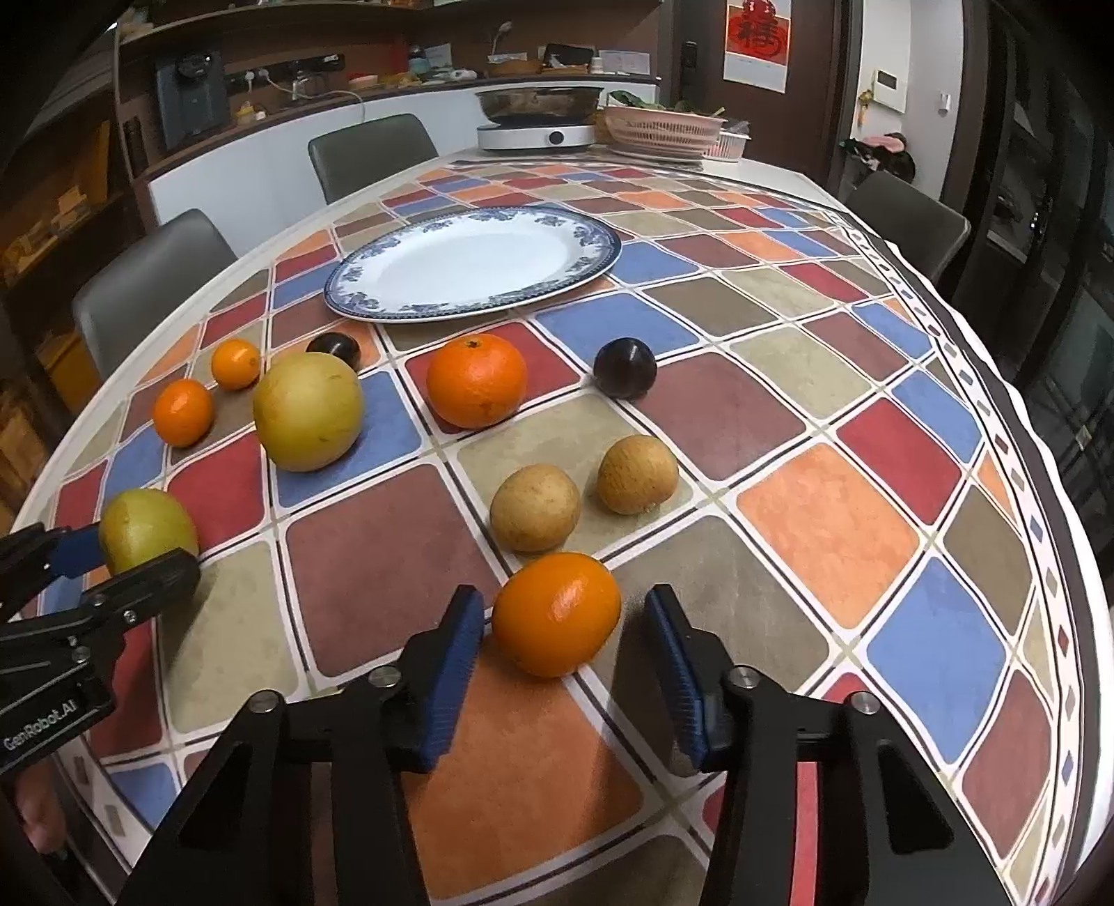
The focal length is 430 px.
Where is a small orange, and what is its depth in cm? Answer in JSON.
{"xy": [558, 614], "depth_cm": 9.9}
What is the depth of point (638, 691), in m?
0.110
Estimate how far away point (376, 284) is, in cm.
26.2
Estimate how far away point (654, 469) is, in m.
0.133
